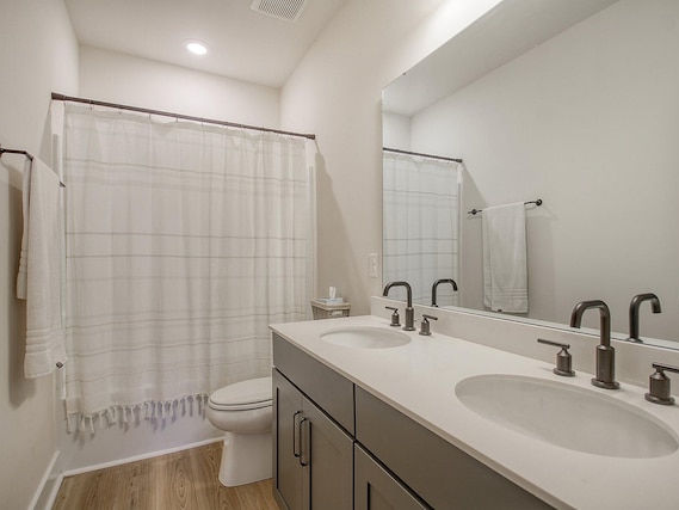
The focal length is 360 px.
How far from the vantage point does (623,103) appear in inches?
34.8

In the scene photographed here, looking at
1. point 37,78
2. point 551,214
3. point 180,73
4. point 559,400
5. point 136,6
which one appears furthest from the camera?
point 180,73

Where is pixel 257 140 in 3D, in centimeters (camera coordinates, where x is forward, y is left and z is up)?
(238, 54, 76)

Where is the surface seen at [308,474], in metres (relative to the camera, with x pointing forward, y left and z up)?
(1.28, 0.11, -0.79)

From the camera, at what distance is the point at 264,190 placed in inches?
94.7

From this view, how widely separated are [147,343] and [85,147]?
3.75 feet

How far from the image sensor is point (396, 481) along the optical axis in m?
0.80

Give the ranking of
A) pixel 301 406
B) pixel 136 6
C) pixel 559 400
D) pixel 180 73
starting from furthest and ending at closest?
pixel 180 73 → pixel 136 6 → pixel 301 406 → pixel 559 400

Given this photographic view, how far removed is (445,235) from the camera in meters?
1.50

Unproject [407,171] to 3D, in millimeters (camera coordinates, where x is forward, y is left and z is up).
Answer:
(1694, -328, 399)

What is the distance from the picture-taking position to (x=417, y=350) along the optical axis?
1.21 metres

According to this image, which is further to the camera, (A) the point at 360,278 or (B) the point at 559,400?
(A) the point at 360,278

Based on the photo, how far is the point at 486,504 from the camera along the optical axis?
585 mm

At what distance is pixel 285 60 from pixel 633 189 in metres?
2.50

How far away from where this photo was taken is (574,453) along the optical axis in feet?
1.87

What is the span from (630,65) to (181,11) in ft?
7.64

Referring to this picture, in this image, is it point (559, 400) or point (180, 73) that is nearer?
point (559, 400)

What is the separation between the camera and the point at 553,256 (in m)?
1.06

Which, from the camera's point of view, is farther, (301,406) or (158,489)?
(158,489)

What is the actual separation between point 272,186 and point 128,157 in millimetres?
836

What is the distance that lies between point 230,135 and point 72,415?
72.8 inches

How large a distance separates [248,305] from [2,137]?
1403 millimetres

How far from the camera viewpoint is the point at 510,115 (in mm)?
1200
